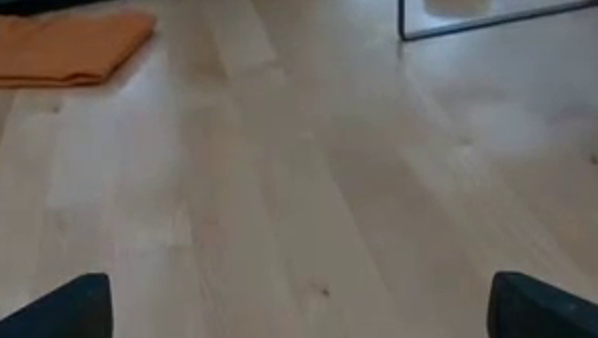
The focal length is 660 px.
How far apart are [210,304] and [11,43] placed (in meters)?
0.400

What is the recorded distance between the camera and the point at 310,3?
0.629 metres

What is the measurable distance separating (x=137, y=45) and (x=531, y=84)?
322 mm

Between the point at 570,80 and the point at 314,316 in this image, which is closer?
the point at 314,316

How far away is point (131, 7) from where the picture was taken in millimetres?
667

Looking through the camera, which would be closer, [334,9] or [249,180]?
[249,180]

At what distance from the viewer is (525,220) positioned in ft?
1.128

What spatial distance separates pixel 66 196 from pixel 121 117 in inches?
3.84

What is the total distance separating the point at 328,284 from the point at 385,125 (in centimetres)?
14.8

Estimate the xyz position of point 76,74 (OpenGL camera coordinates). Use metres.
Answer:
(-0.182, 0.077, -0.524)

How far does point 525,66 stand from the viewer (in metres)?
0.482

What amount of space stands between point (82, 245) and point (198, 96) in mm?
171

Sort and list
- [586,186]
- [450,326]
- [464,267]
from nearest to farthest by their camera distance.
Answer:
[450,326]
[464,267]
[586,186]

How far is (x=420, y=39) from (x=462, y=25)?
4.1 centimetres

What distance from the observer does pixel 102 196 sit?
39.3 cm

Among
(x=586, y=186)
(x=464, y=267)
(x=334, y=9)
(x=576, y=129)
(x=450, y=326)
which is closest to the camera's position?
(x=450, y=326)

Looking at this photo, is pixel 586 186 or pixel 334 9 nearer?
pixel 586 186

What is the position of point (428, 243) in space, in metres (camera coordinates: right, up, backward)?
(0.063, -0.037, -0.336)

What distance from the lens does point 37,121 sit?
1.581 feet

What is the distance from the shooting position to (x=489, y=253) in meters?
0.326

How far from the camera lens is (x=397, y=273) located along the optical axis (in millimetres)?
319

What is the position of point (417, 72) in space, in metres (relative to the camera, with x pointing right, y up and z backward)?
(0.085, 0.070, -0.492)

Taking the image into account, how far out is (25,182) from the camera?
41.4cm
